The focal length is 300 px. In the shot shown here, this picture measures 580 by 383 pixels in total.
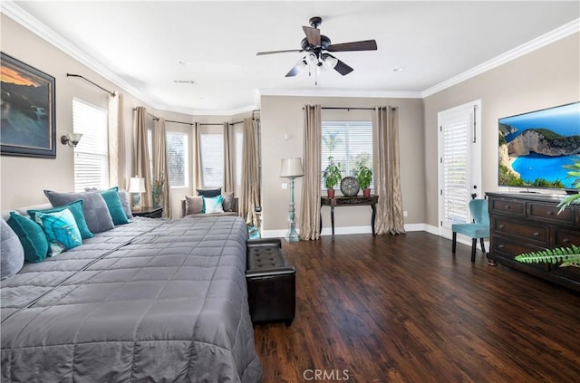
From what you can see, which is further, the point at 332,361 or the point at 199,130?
the point at 199,130

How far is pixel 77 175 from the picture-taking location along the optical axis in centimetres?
408

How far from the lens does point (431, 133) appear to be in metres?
6.12

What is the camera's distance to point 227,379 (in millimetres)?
1318

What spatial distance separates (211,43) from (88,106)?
2.08 meters

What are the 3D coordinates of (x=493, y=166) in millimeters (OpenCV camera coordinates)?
(3120, -389, 4586)

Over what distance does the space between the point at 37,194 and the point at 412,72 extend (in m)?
5.53

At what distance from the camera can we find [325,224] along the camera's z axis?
20.4 feet

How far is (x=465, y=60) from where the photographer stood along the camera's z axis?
4.52 m

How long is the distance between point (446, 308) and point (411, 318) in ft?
1.45

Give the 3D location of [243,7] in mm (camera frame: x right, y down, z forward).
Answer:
(-464, -1830, 2975)

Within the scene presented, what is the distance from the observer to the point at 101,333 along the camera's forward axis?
133 cm

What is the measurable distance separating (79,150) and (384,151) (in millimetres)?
5277

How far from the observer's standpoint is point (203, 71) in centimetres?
481

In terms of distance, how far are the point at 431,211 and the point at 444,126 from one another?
173 centimetres

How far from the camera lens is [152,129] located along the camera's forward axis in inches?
269

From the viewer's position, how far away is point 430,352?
2156mm

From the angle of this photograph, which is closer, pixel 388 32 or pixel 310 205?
pixel 388 32

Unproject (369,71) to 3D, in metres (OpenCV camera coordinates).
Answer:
(1.31, -1.99, 4.94)

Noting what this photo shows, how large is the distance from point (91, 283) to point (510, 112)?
5.28 meters

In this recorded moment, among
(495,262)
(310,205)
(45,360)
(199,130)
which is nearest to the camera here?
(45,360)

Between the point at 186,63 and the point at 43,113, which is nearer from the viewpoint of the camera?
the point at 43,113

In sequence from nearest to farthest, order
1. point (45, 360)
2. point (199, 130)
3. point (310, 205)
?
point (45, 360), point (310, 205), point (199, 130)
